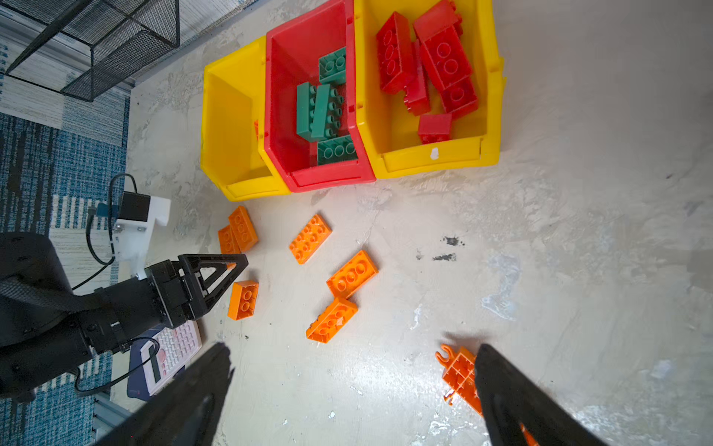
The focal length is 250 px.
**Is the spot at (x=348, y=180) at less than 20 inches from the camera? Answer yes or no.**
Yes

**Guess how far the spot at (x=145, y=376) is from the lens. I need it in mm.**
~474 millimeters

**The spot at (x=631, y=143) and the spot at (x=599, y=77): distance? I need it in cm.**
~6 centimeters

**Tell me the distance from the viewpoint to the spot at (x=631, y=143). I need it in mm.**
~211 millimeters

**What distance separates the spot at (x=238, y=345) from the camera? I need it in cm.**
~40 centimeters

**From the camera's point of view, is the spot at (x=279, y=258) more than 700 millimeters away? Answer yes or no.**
No

